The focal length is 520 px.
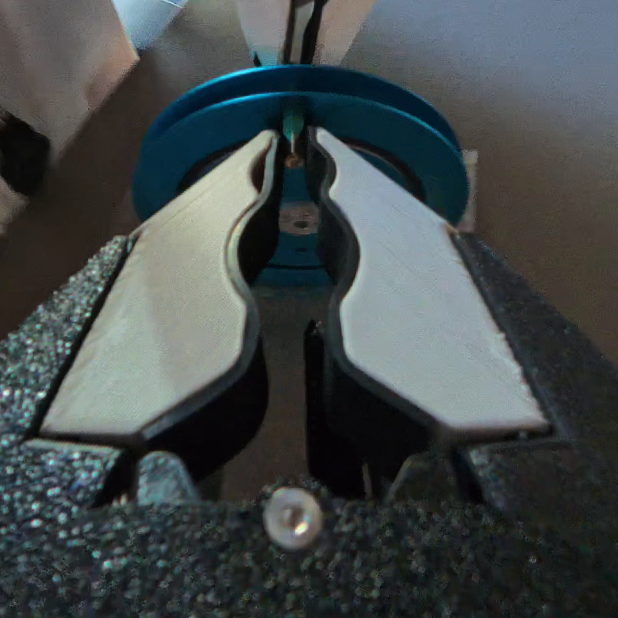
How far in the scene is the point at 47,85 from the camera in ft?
0.82

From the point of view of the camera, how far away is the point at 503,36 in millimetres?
305

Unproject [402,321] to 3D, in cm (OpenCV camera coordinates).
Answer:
(1.4, 0.1, 8.1)

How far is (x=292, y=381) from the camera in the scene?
230 mm

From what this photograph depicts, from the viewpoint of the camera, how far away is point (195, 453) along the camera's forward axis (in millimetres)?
76

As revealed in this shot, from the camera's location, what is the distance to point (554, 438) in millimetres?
69

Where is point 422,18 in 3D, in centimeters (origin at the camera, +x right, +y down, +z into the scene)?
(7.7, -19.3, 31.4)

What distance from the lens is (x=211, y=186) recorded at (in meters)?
0.10

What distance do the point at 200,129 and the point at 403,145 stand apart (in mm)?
61

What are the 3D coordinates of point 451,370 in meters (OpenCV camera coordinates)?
(0.020, 0.007, 0.075)

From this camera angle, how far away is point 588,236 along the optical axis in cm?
24.8

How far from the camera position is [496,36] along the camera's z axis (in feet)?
1.00

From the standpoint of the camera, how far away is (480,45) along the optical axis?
0.992 ft
